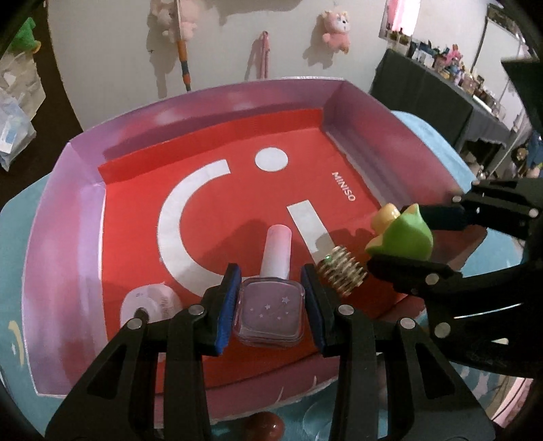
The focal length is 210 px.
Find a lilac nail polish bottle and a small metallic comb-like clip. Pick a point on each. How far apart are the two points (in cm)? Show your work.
Lilac nail polish bottle: at (268, 317), depth ≈ 9.4 cm
Small metallic comb-like clip: at (340, 268), depth ≈ 11.4 cm
Difference across the image ≈ 4.5 cm
Depth difference = 11.4 - 9.4 = 2.0 cm
Total distance = sqrt(difference across the image^2 + depth difference^2) = sqrt(4.5^2 + 2.0^2) = 4.9 cm
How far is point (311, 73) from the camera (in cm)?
96.0
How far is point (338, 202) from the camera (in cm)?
17.9
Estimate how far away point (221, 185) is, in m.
0.185
